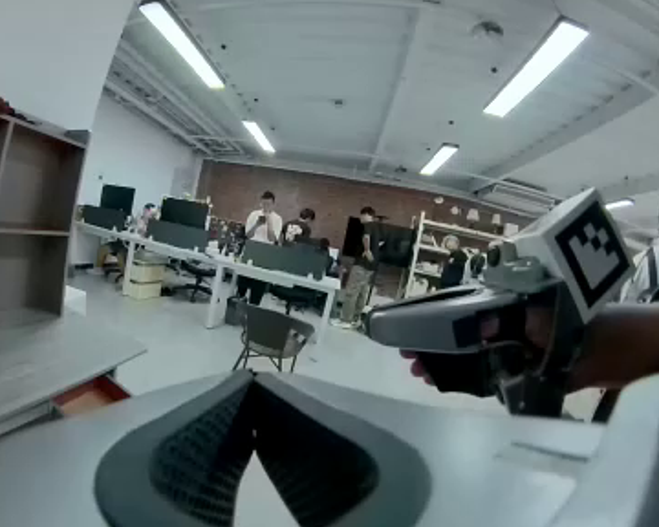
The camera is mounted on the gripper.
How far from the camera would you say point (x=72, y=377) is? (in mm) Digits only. 407
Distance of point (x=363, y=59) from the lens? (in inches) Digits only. 90.7
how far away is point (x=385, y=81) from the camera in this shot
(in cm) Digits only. 261.5
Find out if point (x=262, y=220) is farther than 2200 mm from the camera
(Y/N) Y
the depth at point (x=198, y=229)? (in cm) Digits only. 261.8
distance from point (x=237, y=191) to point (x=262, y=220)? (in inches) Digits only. 85.2
